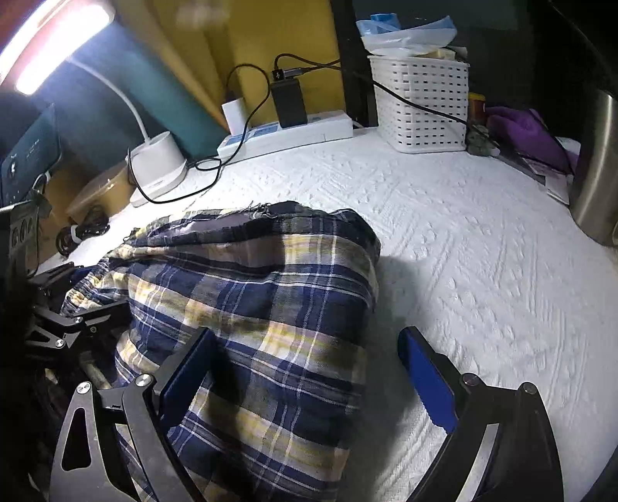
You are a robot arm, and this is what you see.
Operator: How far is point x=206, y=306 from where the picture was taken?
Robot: 107 mm.
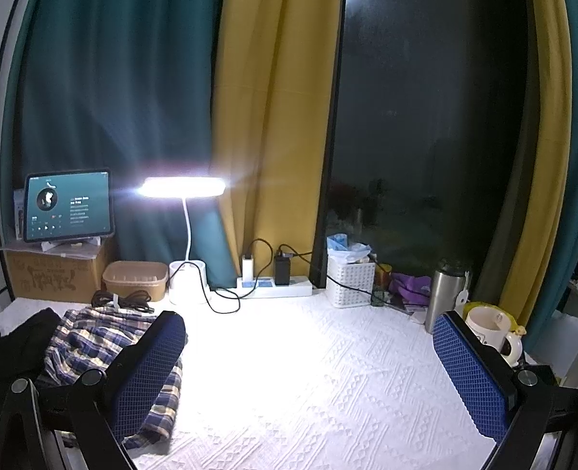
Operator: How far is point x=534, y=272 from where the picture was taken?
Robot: 613 mm.
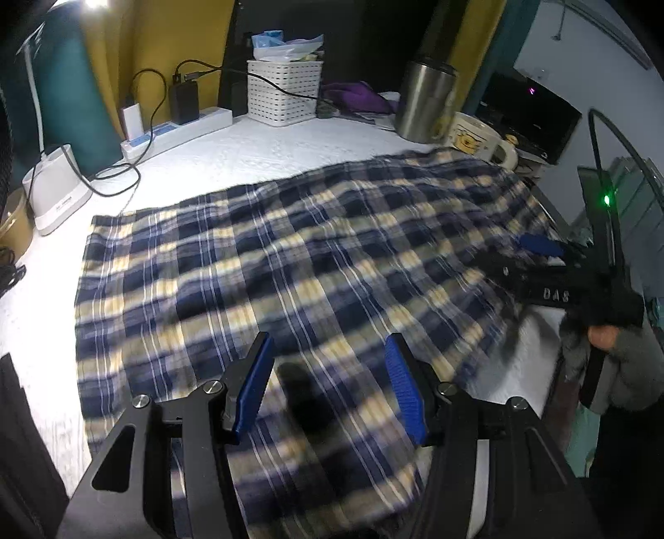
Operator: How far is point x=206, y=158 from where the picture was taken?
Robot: 271 mm.
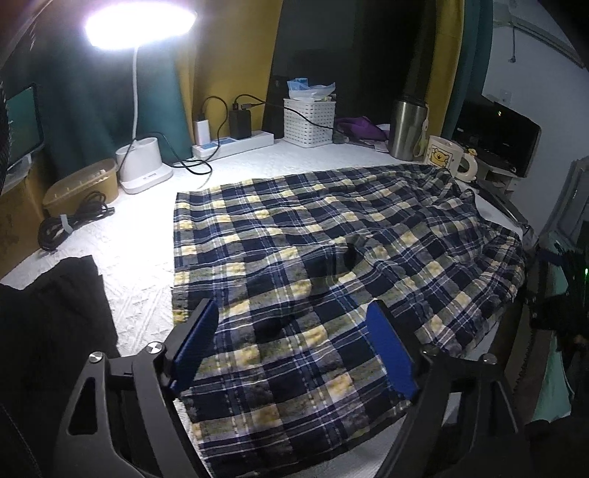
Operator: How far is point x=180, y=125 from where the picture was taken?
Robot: 358 mm.
